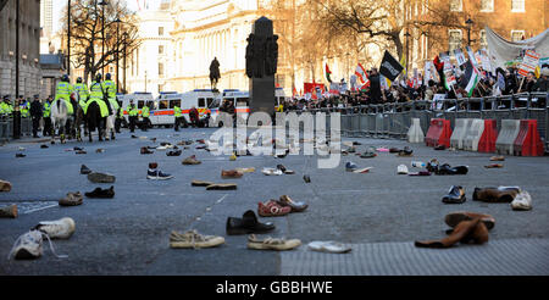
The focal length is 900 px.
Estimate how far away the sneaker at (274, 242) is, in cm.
566.0
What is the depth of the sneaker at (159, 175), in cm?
1186.7
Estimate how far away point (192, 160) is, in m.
15.176
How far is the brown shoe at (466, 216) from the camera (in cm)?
638.7
